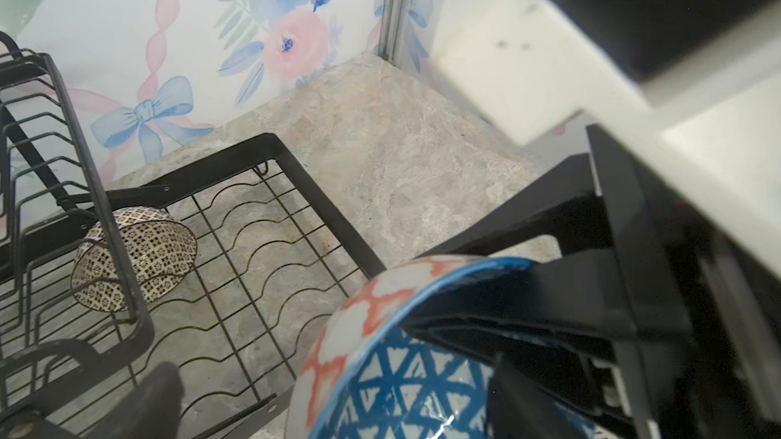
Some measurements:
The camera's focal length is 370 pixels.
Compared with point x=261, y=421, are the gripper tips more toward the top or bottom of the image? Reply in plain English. The gripper tips are nearer the top of the image than point x=261, y=421.
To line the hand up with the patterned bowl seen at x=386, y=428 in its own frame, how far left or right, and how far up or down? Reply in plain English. Go 0.022 metres right and 0.067 metres down.
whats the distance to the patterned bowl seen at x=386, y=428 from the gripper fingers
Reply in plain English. Roughly 0.076 metres.
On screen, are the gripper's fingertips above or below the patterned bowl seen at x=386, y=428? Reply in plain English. The gripper's fingertips appear above the patterned bowl seen at x=386, y=428 in the photo.
